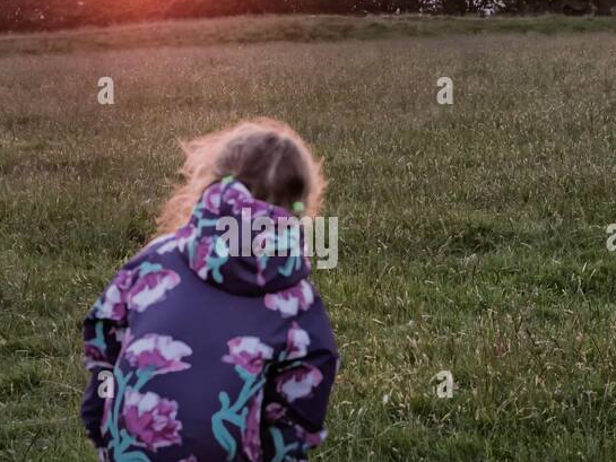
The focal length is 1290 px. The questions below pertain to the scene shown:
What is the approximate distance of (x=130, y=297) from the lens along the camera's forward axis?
13.3 feet

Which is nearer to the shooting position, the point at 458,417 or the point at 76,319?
the point at 458,417

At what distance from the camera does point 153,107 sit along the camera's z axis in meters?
22.3

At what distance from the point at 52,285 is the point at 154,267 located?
662 centimetres

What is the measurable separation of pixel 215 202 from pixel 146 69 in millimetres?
28085

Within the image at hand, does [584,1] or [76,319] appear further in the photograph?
[584,1]

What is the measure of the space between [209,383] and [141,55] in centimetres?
3576

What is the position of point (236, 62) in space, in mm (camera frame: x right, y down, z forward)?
(-1769, -4164, 32117)

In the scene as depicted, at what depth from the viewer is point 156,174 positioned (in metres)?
15.5

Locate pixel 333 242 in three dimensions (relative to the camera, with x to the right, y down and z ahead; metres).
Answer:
(0.22, 0.10, 11.06)

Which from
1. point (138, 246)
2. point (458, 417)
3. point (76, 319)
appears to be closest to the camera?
point (458, 417)

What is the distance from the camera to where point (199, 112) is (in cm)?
2122

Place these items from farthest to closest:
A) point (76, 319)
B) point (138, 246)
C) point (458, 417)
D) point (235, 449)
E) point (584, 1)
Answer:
point (584, 1), point (138, 246), point (76, 319), point (458, 417), point (235, 449)

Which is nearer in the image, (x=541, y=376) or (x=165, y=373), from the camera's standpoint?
(x=165, y=373)

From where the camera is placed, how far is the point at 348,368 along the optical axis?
8032 millimetres

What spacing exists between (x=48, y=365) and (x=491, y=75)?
20.0m

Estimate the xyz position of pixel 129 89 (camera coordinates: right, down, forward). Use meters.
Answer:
(-3.57, -2.81, 25.78)

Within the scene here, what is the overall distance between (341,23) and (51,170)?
36290 mm

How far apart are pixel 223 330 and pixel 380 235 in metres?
8.17

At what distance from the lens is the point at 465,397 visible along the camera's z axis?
7351mm

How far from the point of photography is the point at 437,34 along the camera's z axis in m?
49.3

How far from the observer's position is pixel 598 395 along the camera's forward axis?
7268 millimetres

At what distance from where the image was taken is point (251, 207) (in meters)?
3.92
